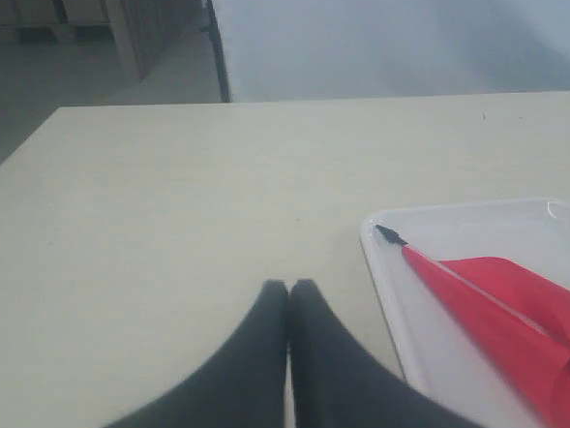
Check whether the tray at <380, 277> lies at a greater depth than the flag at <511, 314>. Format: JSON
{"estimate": true}
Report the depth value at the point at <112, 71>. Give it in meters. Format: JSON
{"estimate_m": 2.743}
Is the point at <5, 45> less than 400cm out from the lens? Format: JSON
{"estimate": true}
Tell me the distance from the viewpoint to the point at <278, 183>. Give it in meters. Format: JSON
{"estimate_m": 0.495}
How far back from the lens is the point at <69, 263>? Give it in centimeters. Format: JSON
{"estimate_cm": 41.6}
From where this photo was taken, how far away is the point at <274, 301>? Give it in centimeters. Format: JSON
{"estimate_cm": 10.6}
